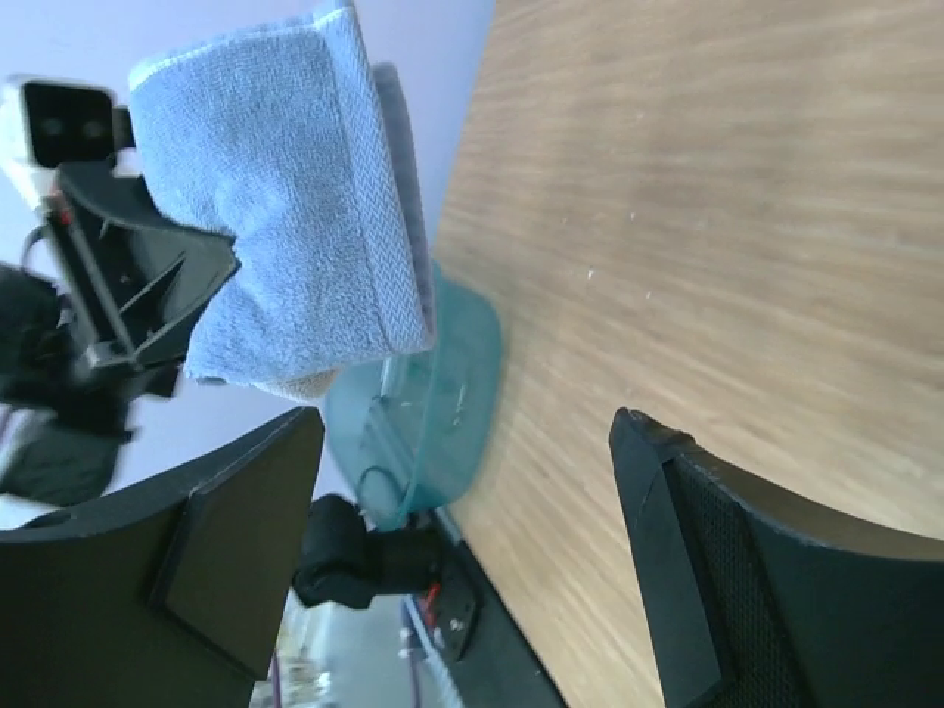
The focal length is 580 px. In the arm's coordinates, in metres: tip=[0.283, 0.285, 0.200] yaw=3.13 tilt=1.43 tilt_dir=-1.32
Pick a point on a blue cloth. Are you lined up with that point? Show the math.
Blue cloth: at (260, 129)
Going straight down, the gripper lands at: (877, 484)
Gap right in the picture ≈ -0.040 m
Gap up in the picture ≈ 0.107 m
Picture right, in the arm's axes = (cos(yaw), sin(yaw)) = (cos(3.13), sin(3.13)) = (-1.000, 0.012)
Picture up, in the arm's axes = (-sin(yaw), cos(yaw)) = (-0.012, -1.000)
Move = gap right × picture right + gap up × picture up = -0.040 × (-1.000, 0.012) + 0.107 × (-0.012, -1.000) = (0.039, -0.107) m
New position = tip + move = (0.283, 0.285) + (0.039, -0.107) = (0.322, 0.178) m
Distance to move = √(0.039² + (-0.107)²) = 0.114 m
Lined up (within 0.02 m)? 0.114 ≥ 0.02, so no
